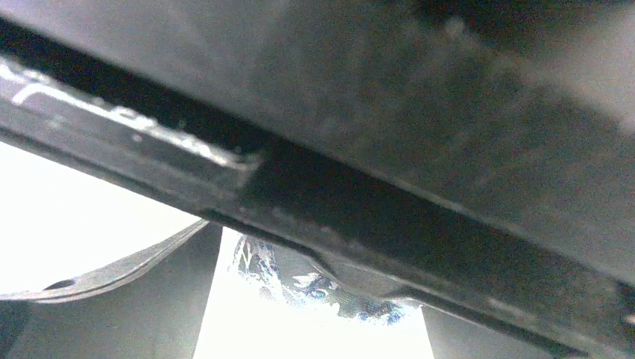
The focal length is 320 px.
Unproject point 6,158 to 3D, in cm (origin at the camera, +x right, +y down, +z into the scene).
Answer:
(-30.7, -2.4, 31.2)

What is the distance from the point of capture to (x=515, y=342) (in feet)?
0.224

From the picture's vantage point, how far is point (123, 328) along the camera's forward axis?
74 mm

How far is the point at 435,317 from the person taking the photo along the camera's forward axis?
0.372 ft

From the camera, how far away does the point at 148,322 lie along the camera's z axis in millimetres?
85

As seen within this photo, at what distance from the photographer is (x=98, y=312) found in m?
0.065

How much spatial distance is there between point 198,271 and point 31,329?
0.229 ft

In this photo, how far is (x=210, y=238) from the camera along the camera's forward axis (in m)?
0.135

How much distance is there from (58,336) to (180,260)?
0.048 m

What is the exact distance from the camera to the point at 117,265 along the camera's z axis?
89mm

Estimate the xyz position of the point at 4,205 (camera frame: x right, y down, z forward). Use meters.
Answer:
(-0.341, 0.024, 0.346)

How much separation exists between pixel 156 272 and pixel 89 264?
299 millimetres

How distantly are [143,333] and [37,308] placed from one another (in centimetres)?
3.6

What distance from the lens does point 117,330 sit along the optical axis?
0.236 ft

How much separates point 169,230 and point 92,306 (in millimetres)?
193

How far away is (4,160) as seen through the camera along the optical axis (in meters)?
0.315

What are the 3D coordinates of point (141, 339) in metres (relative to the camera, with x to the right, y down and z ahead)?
(-0.046, 0.041, 0.082)
